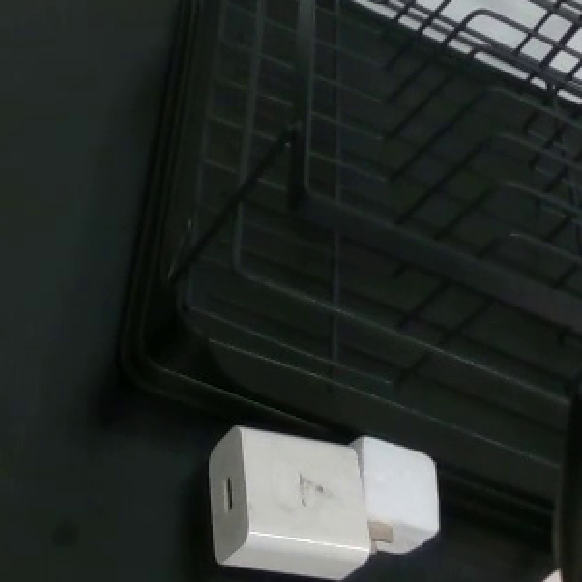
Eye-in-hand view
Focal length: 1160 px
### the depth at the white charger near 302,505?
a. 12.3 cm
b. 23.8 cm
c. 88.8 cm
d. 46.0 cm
d. 46.0 cm

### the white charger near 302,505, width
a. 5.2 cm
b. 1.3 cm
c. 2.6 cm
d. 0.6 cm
a. 5.2 cm

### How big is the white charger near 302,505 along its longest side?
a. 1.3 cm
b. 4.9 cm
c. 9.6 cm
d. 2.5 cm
c. 9.6 cm

